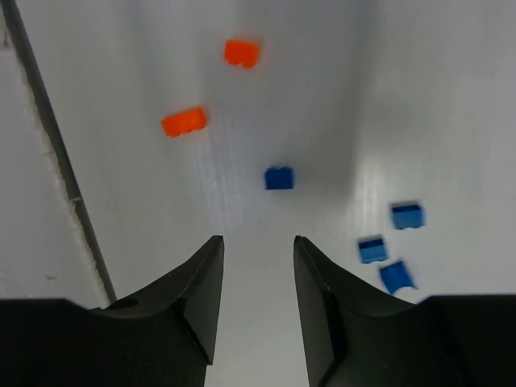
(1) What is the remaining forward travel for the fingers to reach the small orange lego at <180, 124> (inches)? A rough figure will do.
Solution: 3 in.
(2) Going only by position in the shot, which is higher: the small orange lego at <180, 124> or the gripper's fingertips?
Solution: In the shot, the small orange lego at <180, 124> appears higher than the gripper's fingertips.
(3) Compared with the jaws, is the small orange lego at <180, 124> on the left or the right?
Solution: Confirmed: left.
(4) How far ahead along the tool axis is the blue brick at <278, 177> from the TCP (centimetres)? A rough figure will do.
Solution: It's 4 cm.
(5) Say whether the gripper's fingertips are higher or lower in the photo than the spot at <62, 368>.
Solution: In the photo, the gripper's fingertips appear higher than the spot at <62, 368>.
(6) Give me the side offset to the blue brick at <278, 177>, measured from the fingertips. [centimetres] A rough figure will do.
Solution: It comes to 1 cm right.
